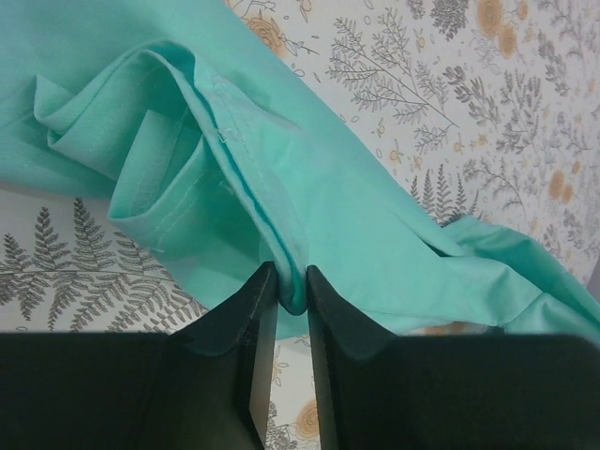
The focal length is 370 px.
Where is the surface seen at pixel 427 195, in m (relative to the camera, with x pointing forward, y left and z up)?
(0.351, -0.129, 0.032)

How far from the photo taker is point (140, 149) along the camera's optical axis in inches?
6.49

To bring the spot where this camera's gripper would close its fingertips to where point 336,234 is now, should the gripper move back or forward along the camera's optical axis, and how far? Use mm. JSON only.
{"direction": "forward", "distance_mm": 90}

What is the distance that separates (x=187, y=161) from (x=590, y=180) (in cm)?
61.6

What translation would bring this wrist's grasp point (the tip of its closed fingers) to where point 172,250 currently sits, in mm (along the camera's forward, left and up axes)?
(37, 59, 7)

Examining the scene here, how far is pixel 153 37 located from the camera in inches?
7.01

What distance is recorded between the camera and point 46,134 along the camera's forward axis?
17.1cm

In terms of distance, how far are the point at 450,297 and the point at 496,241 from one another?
0.364 feet

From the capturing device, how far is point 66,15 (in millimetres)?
171

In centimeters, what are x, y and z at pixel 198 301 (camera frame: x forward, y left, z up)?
(22.9, 5.9, -4.5)

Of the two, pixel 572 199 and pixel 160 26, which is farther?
pixel 572 199

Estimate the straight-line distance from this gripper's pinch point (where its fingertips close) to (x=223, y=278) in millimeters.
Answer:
82

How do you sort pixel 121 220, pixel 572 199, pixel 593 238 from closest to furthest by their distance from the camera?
pixel 121 220, pixel 572 199, pixel 593 238

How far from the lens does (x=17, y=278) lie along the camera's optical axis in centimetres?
19.0

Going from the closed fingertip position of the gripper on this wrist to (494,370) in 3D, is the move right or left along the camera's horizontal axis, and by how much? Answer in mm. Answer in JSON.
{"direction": "right", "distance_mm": 18}

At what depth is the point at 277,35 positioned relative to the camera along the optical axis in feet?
0.782

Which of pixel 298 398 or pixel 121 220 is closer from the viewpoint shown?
pixel 121 220

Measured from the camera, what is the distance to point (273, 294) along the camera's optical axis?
12.5cm

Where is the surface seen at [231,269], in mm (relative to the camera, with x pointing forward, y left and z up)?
(217, 36, -24)

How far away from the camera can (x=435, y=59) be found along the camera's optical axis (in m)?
0.319

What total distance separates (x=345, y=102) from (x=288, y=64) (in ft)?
0.181

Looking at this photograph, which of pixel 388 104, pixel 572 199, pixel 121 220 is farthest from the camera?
pixel 572 199

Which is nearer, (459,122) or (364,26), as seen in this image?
(364,26)

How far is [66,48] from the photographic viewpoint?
0.567 ft

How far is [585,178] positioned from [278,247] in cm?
59.3

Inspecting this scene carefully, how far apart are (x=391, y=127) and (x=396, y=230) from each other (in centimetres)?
9.0

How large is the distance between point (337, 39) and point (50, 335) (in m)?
0.278
